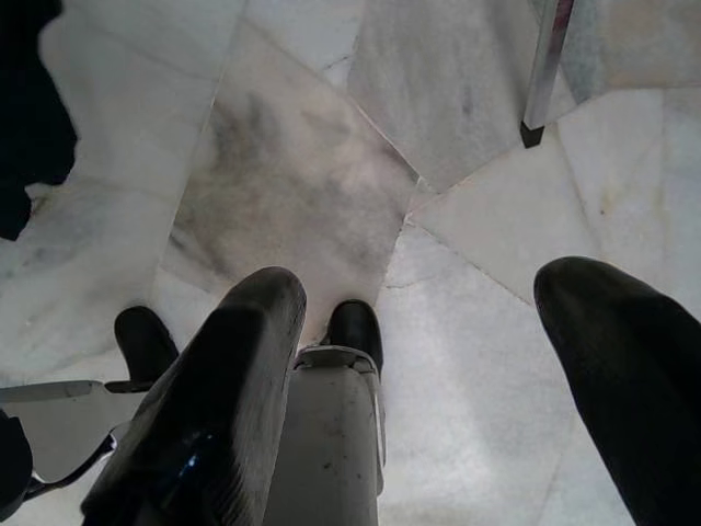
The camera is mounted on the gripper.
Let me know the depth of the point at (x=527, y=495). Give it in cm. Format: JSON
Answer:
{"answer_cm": 63.6}
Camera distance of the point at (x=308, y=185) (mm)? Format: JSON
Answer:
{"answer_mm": 602}
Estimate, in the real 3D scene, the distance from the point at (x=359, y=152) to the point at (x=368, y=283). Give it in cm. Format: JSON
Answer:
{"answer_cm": 17.7}
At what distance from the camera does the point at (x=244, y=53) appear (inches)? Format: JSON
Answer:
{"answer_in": 23.3}
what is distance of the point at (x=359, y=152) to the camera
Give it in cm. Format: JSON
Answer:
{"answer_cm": 59.8}
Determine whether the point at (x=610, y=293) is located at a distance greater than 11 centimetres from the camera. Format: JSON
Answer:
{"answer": false}
